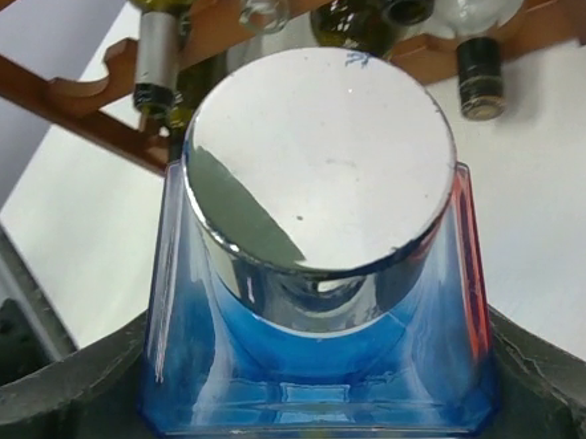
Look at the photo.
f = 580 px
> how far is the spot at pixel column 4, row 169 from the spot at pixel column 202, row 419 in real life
The spot at pixel column 202, row 419 and the spot at pixel column 4, row 169 are 88.4 cm apart.
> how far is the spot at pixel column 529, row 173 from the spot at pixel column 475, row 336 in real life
The spot at pixel column 475, row 336 and the spot at pixel column 529, row 173 are 29.3 cm apart.
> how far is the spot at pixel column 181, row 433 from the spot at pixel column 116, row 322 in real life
The spot at pixel column 116, row 322 and the spot at pixel column 181, row 433 are 51.8 cm apart.
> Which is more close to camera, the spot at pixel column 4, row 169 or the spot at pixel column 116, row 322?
Out of the spot at pixel column 4, row 169 and the spot at pixel column 116, row 322, closest to the camera is the spot at pixel column 116, row 322.
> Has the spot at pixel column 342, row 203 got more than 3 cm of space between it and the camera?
yes
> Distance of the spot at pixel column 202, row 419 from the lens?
Relative to the camera, the spot at pixel column 202, row 419 sits at a depth of 8.9 cm.
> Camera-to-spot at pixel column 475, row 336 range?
The estimated depth of the spot at pixel column 475, row 336 from the camera is 9.9 cm.
